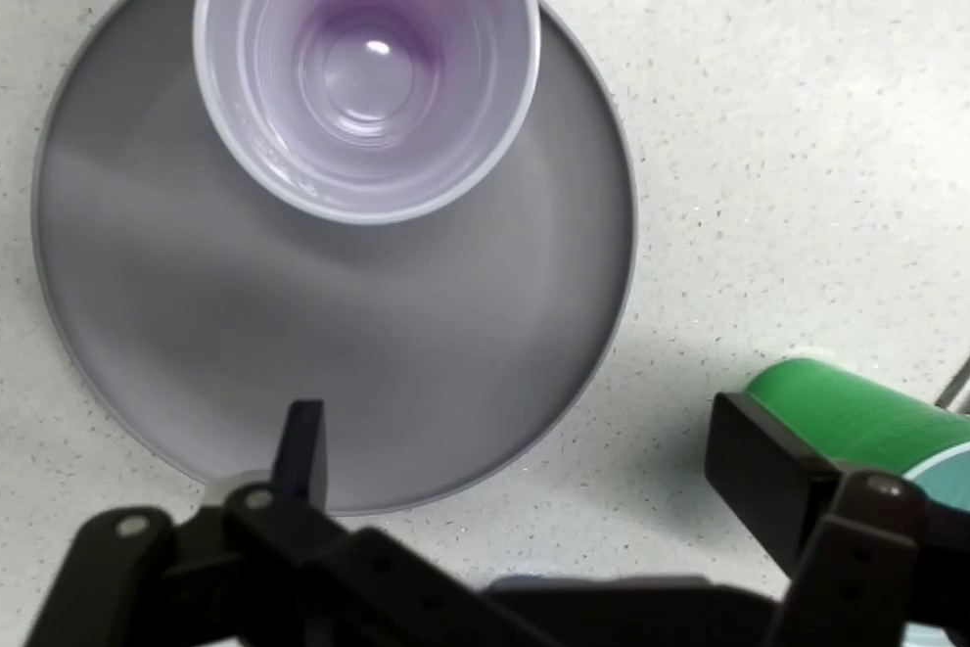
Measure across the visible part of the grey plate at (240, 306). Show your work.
Real size ≈ 26.8 cm
Opposite edges: (37, 250), (632, 268)
Size in pixels = √((632 − 37)² + (268 − 250)²) = 595 px
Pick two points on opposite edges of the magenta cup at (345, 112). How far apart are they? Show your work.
Real size ≈ 8.7 cm
Opposite edges: (208, 112), (527, 112)
Size in pixels = 527 − 208 = 319 px
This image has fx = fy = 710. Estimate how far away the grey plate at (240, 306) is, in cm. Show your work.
Distance = focal length × real size ÷ size in pixels = 710 × 26.8 ÷ 595 = 32.0 cm
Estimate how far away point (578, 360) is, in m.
0.34
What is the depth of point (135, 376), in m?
0.35
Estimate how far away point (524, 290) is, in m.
0.34
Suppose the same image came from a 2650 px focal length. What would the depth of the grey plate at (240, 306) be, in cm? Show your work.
Distance = focal length × real size ÷ size in pixels = 2650 × 26.8 ÷ 595 = 119.4 cm
